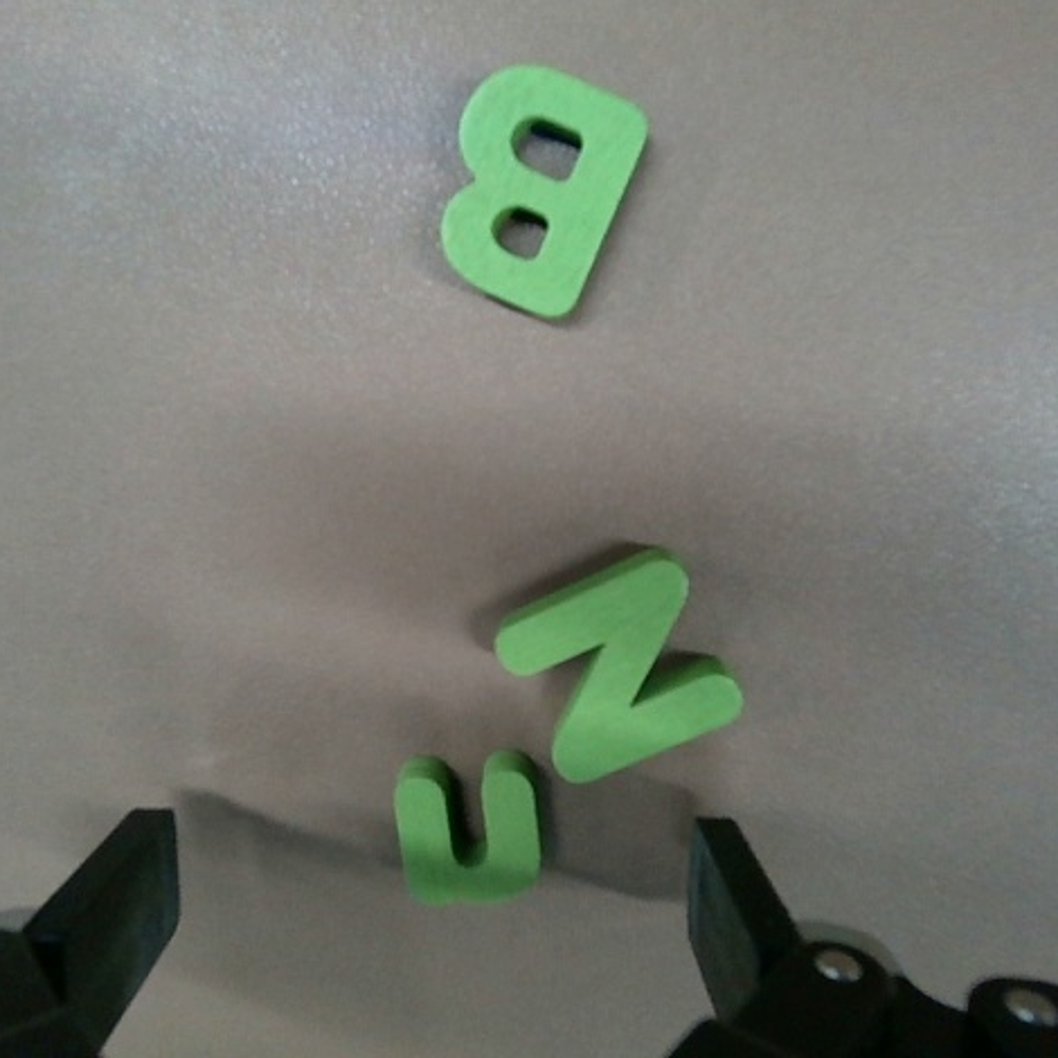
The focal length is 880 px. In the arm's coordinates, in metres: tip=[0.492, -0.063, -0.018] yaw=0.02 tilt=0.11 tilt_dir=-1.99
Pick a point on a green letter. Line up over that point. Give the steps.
Green letter: pixel (523, 100)
Going straight down, the gripper lands at: (434, 857)
Offset right in the picture ≈ 0.020 m
Offset up in the picture ≈ 0.128 m
Picture right, in the arm's axes = (cos(yaw), sin(yaw)) = (cos(0.02), sin(0.02)) = (1.000, 0.020)
Picture up, in the arm's axes = (-sin(yaw), cos(yaw)) = (-0.020, 1.000)
Move = offset right * picture right + offset up * picture up = 0.020 * (1.000, 0.020) + 0.128 * (-0.020, 1.000) = (0.017, 0.128) m
Target = tip + move = (0.492, -0.063) + (0.017, 0.128) = (0.509, 0.065) m
Distance to move = sqrt(0.017^2 + 0.128^2) = 0.129 m
Lined up already (within 0.02 m)? 0.129 >= 0.02, so no
